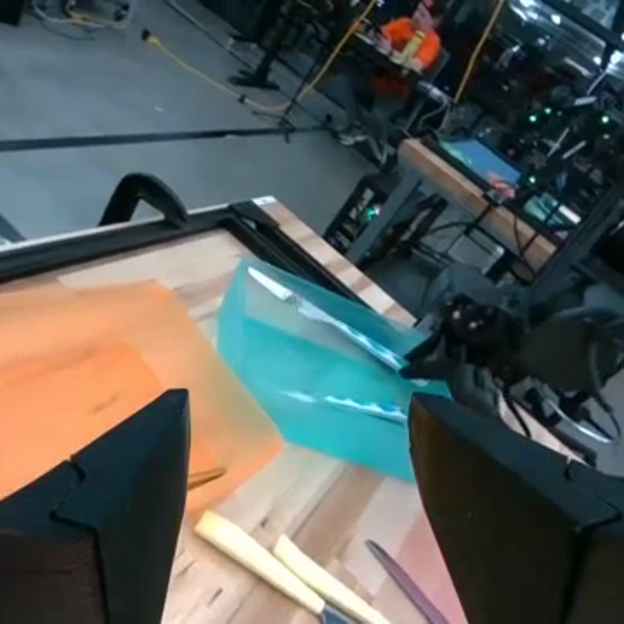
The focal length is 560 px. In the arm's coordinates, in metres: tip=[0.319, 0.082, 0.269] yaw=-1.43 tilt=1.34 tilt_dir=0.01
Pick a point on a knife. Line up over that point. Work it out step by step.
Knife: pixel (406, 583)
Going straight down, the gripper lands: below the image
Gap right in the image: about 0.288 m
Gap up in the image: about 0.174 m
Image right, in the arm's axes = (cos(yaw), sin(yaw)) = (cos(-1.43), sin(-1.43)) = (0.140, -0.990)
Image up, in the arm's axes = (-sin(yaw), cos(yaw)) = (0.990, 0.140)
Move = gap right * image right + gap up * image up = 0.288 * (0.140, -0.990) + 0.174 * (0.990, 0.140) = (0.213, -0.261) m
Goal = tip + move = (0.319, 0.082) + (0.213, -0.261) = (0.532, -0.179) m
Length of the move = sqrt(0.213^2 + (-0.261)^2) = 0.337 m
Lined up before moving (within 0.02 m)? 0.337 >= 0.02, so no
